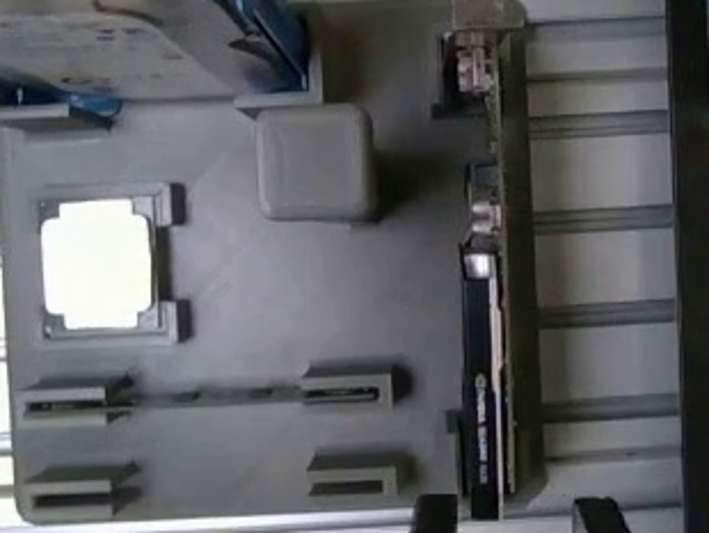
the spot at pixel x=431, y=348 distance from viewpoint: 14.5 inches
holder pixel: x=227, y=353
square processor chip in frame: Yes
